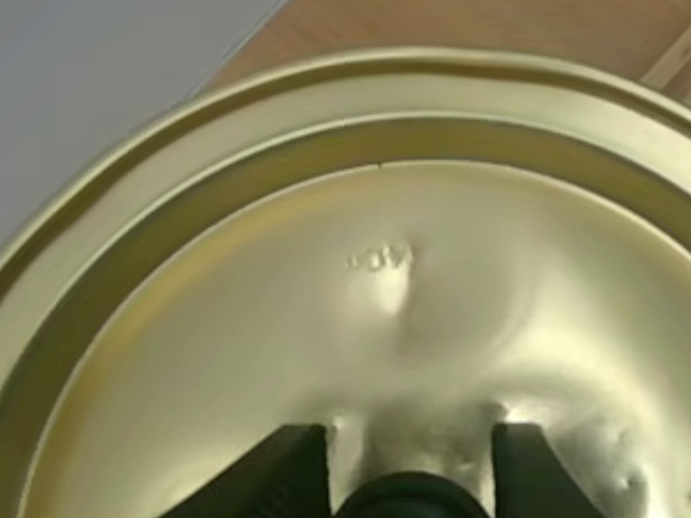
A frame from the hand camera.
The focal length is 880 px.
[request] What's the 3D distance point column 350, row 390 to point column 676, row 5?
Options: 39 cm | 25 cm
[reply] 25 cm
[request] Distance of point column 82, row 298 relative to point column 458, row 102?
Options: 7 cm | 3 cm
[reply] 7 cm
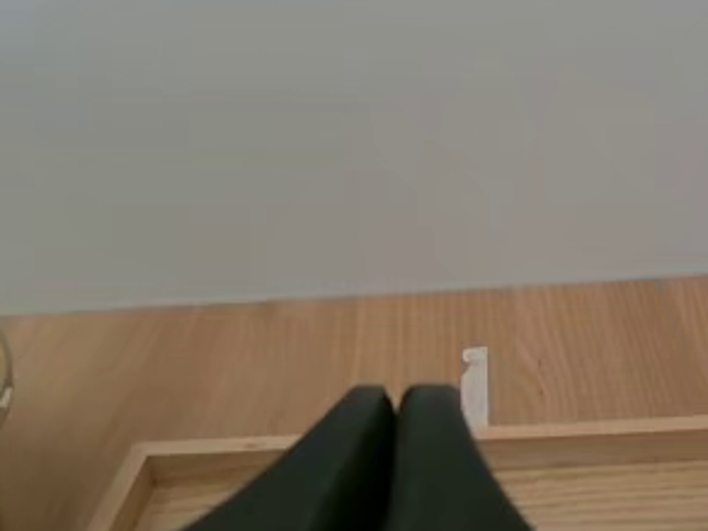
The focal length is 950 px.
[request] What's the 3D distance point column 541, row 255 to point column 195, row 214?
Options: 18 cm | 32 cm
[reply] 18 cm
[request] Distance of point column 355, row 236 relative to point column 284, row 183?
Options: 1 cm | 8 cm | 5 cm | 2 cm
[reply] 5 cm
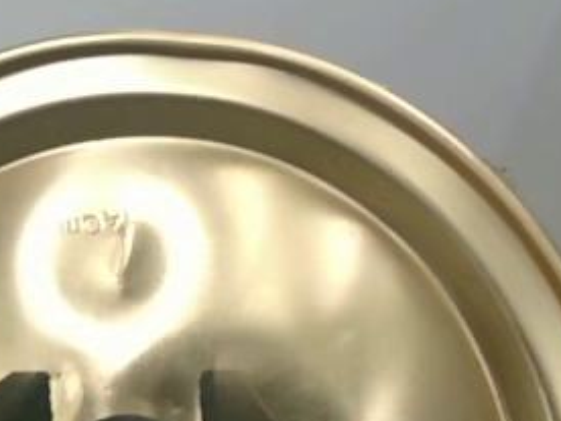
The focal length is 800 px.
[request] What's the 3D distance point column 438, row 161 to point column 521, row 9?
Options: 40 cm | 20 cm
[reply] 40 cm
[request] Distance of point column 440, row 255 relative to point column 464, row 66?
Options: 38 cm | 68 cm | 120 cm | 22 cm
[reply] 38 cm
